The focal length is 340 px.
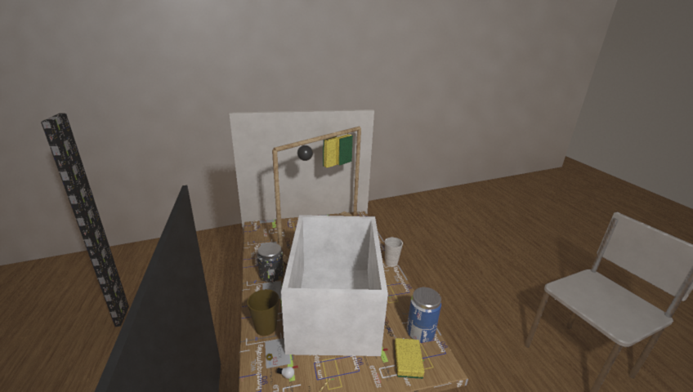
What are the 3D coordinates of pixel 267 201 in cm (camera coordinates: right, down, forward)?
(-35.2, 2.4, 152.7)

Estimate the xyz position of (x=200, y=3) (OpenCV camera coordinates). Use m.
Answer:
(-1.036, -1.366, 2.429)

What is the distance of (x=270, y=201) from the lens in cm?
153.1

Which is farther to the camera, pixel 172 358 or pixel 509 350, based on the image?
pixel 509 350

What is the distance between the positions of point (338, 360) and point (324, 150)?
736 mm

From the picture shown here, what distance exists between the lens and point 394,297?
44.87 inches

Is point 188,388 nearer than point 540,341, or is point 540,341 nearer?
point 188,388

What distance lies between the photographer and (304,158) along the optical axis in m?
1.208

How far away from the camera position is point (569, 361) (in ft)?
6.573

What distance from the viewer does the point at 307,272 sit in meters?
1.237

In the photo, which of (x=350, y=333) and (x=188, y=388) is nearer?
(x=350, y=333)

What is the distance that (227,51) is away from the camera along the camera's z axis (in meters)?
2.621

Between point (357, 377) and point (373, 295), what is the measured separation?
227 mm

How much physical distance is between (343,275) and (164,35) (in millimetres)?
2253

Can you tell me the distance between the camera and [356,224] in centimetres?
117.6

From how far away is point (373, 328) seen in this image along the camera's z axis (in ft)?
2.915

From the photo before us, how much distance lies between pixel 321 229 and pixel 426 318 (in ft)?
1.480
